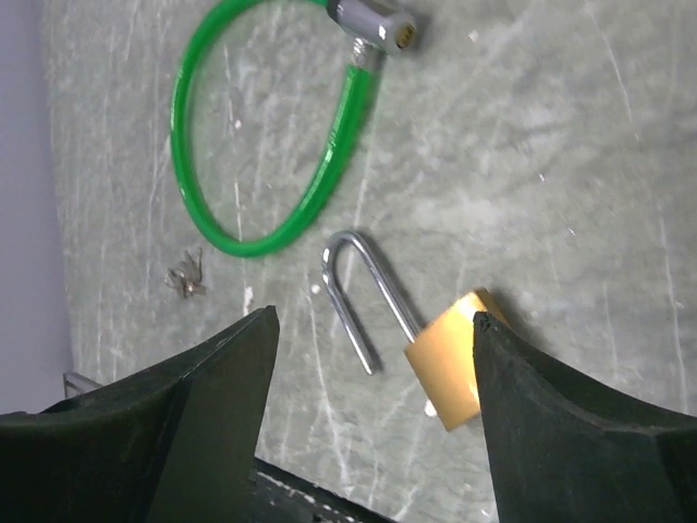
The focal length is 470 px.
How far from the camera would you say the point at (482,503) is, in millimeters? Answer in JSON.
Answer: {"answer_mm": 226}
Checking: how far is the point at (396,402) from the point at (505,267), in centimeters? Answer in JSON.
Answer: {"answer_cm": 10.3}
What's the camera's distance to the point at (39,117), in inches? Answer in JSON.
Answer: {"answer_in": 29.7}
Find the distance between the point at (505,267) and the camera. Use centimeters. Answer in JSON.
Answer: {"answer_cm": 20.6}
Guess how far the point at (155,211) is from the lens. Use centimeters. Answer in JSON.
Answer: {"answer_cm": 47.7}
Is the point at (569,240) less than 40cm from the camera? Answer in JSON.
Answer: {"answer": true}
